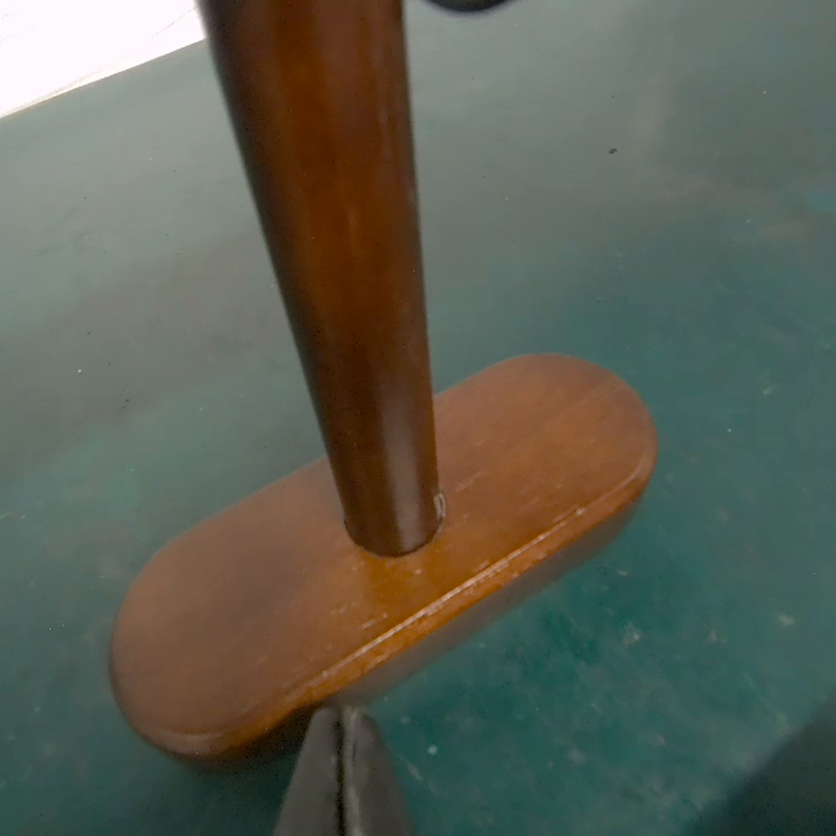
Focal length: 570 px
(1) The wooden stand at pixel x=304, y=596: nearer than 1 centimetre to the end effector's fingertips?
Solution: no
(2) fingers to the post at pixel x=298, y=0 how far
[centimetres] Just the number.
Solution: 9.7
